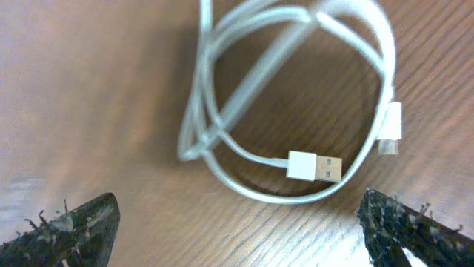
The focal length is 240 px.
So how long's the white USB plug at (312, 167)? (Unit: cm) Number only.
2.7
I'm curious how wide the white USB plug at (312, 167) is. (Unit: cm) Number only.
1.4
